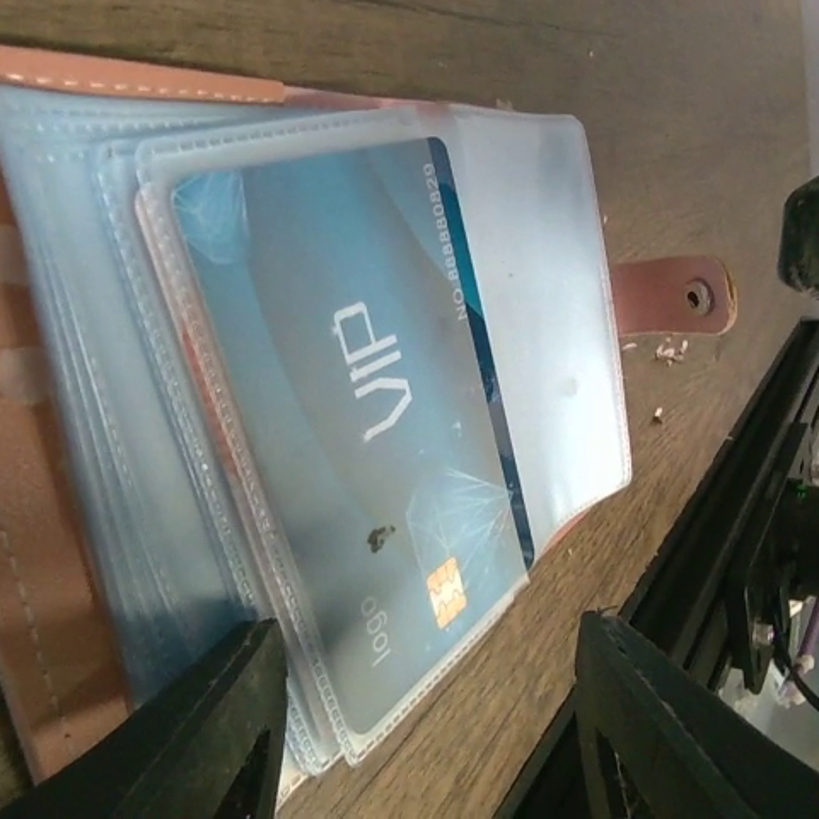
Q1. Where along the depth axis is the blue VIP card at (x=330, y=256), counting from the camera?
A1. The image puts the blue VIP card at (x=330, y=256) at a depth of 9.9 cm.

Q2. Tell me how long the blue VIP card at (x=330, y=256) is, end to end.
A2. From one end to the other, the blue VIP card at (x=330, y=256) is roughly 8.7 cm.

